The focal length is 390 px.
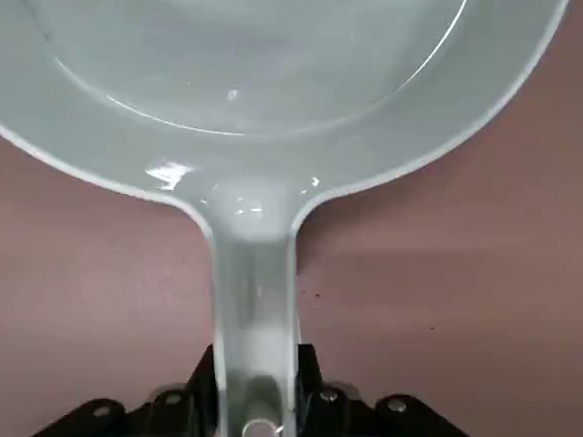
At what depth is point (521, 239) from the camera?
0.231m

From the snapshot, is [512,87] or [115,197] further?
[115,197]

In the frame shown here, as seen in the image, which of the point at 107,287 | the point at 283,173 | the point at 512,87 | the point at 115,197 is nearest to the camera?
the point at 512,87

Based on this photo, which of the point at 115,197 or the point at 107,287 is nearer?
the point at 115,197

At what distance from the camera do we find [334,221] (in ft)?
0.713

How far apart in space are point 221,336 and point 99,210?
0.373 feet

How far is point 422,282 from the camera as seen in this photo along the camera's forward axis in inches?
9.39

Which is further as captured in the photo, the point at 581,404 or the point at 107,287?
the point at 581,404

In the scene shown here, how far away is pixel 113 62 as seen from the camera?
0.178 meters

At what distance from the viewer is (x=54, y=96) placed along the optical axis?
0.157 m

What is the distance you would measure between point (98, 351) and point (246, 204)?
0.167 m

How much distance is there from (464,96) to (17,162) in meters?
0.208

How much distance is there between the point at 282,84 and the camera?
7.37 inches

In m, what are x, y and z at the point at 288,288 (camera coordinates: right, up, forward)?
(-0.001, -0.025, 0.138)

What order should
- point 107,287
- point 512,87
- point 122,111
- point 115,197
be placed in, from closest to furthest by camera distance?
1. point 512,87
2. point 122,111
3. point 115,197
4. point 107,287

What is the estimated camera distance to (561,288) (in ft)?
0.814

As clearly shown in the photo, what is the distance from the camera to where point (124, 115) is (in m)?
0.180

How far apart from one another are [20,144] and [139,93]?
7.0cm

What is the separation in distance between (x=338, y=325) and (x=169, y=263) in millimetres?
111

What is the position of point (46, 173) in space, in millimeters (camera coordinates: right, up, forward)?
(-125, 23, 195)

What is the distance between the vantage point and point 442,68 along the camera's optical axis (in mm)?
169

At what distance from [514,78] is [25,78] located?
18.1cm

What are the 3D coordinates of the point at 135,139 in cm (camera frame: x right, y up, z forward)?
(-6.8, 3.5, 16.9)
